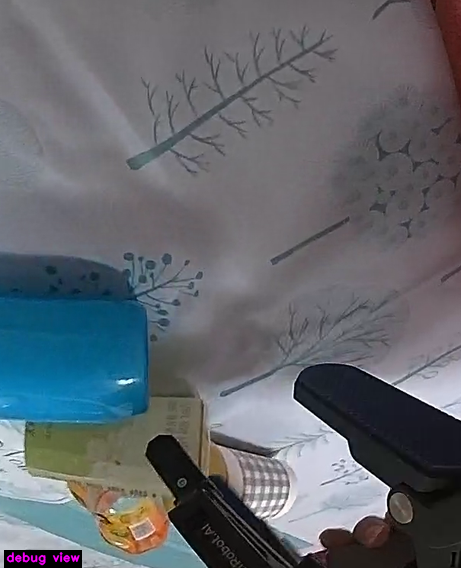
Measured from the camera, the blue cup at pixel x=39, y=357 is 19 centimeters away.
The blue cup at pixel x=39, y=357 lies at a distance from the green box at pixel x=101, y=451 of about 9 centimeters.
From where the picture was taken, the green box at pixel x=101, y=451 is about 26 centimeters away.
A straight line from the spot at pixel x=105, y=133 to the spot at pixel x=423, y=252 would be 18 centimeters long.
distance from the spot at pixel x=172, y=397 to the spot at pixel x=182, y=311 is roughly 6 centimeters
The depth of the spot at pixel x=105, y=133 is 18 centimeters.
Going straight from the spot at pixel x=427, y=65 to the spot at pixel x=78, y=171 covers 16 centimeters.
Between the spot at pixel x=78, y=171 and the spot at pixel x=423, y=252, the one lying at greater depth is the spot at pixel x=423, y=252.
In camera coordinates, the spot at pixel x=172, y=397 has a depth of 28 centimeters.
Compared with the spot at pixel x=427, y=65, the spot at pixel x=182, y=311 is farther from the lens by 7 centimeters.
